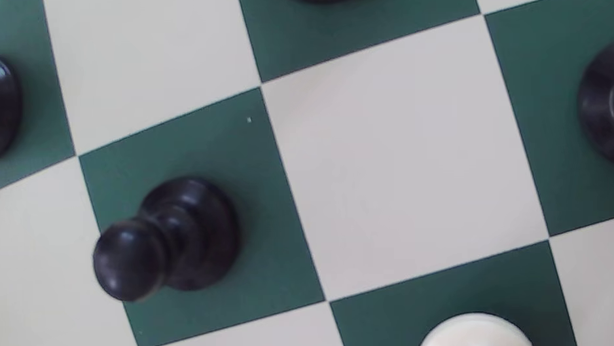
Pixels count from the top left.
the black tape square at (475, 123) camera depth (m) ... Not in this picture
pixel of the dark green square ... (378, 334)
